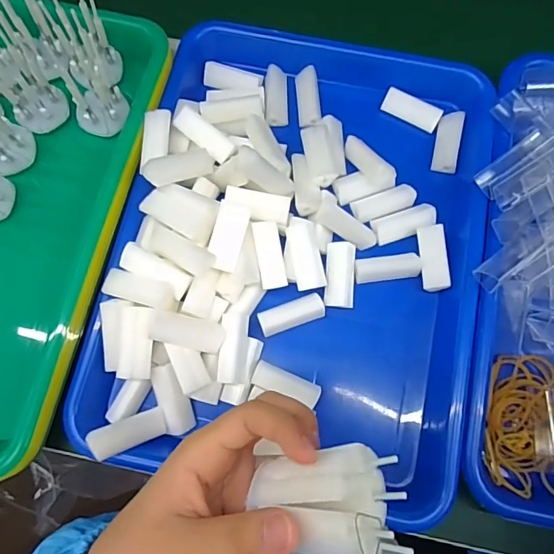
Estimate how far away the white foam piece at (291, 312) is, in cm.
32.3
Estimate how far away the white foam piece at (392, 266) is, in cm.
33.5
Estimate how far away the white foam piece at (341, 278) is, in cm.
32.7
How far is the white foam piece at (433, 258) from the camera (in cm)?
32.8
